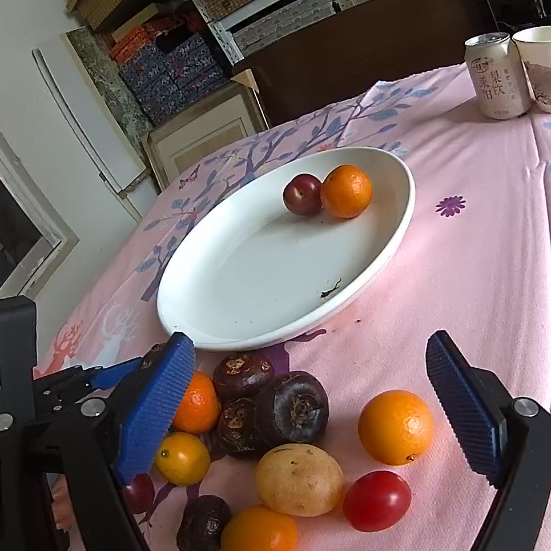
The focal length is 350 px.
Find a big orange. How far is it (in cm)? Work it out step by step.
Location: (345, 192)
Endpoints: (330, 213), (362, 170)
Apparent size = √((362 − 330)² + (213 − 170)²) = 54 px
Actual size ≈ 4.6 cm
Depth = focal length × actual size ÷ apparent size = 350 × 4.6 ÷ 54 = 29.8 cm
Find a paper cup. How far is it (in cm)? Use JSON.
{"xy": [545, 48], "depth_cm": 24.0}
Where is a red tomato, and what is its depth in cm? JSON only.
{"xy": [377, 499], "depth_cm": 11.6}
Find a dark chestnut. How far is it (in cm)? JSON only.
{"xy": [292, 409], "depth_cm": 16.9}
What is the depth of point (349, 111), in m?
0.525
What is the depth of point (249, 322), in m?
0.267
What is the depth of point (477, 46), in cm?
29.5
